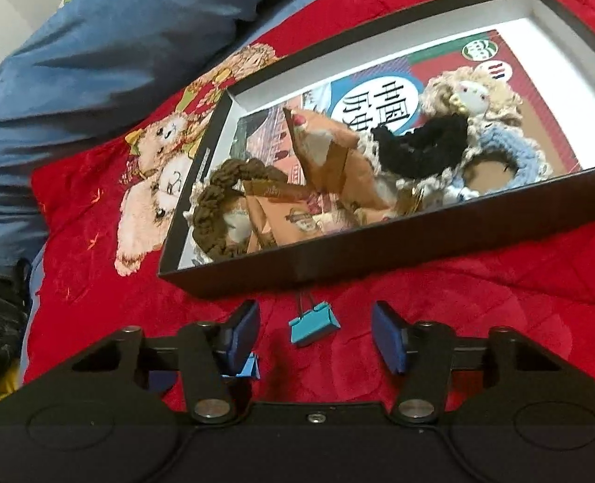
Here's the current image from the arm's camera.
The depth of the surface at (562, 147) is 5.8 inches.
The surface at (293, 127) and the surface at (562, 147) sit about 6.4 inches from each other.
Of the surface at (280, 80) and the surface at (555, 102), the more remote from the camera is the surface at (280, 80).
